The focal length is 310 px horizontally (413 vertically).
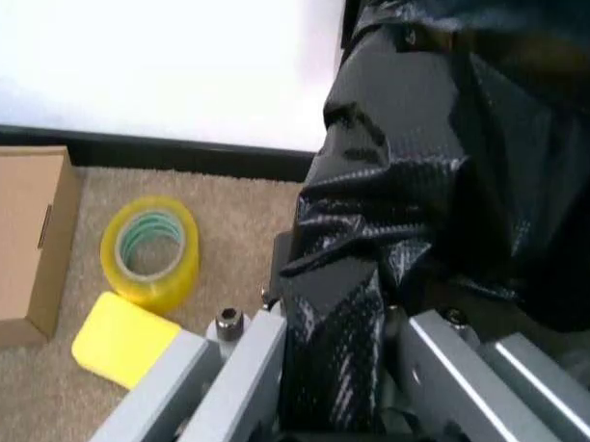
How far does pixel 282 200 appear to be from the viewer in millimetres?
518

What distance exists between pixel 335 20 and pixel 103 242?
384 millimetres

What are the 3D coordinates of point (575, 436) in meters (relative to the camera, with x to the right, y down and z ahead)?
(0.055, 0.032, 0.061)

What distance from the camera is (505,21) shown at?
0.304 feet

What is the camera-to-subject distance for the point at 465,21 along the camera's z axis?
9.6 centimetres

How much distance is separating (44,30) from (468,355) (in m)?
0.558

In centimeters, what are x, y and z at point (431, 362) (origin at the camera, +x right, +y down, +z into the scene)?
(3.3, 2.5, 7.4)

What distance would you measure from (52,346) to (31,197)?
151 mm

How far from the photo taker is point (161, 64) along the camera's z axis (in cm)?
46.1

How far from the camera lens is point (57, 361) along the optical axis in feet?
1.209

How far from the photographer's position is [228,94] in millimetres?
497

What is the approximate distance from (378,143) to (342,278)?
31 millimetres

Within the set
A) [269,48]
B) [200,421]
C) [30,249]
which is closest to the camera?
[200,421]

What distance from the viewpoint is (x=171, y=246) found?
0.449 metres

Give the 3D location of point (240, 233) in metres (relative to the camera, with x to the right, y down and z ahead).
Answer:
(-0.083, 0.014, 0.479)

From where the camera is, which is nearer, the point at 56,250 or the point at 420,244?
the point at 420,244

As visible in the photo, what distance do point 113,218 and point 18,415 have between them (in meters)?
0.193

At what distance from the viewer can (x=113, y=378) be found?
34.7 cm

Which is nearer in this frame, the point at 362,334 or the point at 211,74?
the point at 362,334

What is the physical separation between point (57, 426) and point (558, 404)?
1.462ft

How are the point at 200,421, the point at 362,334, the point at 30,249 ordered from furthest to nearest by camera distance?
1. the point at 30,249
2. the point at 362,334
3. the point at 200,421

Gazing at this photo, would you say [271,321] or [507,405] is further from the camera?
[271,321]

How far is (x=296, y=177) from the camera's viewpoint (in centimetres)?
53.6
